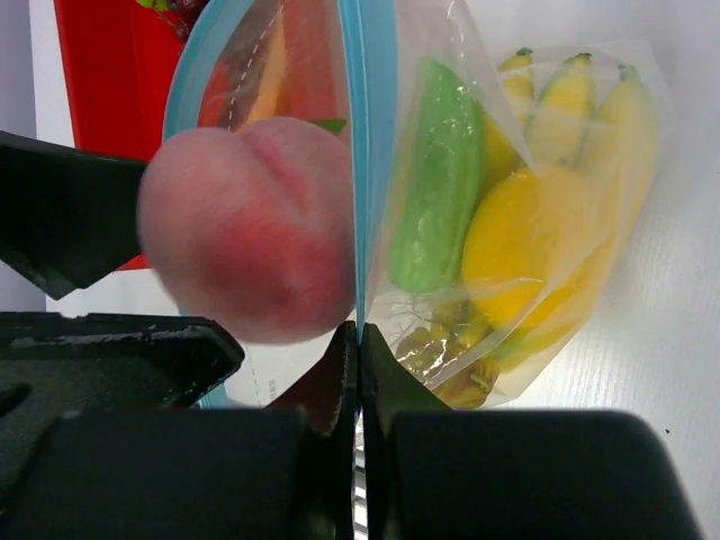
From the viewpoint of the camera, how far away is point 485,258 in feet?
0.804

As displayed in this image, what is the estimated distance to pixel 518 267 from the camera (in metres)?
0.245

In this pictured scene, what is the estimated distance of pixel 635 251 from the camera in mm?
294

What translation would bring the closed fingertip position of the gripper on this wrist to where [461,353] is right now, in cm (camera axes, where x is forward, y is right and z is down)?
(11.4, 6.0, 2.8)

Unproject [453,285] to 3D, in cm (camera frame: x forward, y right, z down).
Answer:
(25.3, 5.1, 0.6)

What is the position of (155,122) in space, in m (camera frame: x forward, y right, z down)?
(0.499, -0.238, -0.174)

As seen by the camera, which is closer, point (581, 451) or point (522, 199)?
point (581, 451)

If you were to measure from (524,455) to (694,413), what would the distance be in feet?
1.110

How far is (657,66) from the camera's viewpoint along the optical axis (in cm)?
27.7

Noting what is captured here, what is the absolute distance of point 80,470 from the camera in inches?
1.24

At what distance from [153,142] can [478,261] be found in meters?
0.425

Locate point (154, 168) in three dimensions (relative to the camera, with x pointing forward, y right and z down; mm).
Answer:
(140, -67, -34)

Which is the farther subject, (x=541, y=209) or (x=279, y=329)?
(x=541, y=209)

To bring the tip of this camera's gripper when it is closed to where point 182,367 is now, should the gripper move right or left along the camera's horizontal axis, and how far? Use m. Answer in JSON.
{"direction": "left", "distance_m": 0.035}

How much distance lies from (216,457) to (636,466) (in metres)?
0.031

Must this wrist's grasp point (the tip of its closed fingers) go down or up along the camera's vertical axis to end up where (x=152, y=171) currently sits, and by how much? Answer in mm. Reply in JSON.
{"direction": "up", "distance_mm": 52}

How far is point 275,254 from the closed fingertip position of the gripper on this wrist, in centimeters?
4.0

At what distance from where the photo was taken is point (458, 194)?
0.800 feet

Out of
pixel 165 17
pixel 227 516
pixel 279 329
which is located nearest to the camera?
pixel 227 516

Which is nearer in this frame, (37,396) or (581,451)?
(581,451)

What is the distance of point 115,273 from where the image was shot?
1.892 feet

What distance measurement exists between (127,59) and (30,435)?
53.4 cm

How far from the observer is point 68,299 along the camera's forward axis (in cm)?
64.1

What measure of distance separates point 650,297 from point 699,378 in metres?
0.060

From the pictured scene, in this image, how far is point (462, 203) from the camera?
0.244 m

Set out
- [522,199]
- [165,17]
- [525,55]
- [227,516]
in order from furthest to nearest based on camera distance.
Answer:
[165,17]
[525,55]
[522,199]
[227,516]

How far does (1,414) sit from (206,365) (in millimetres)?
35
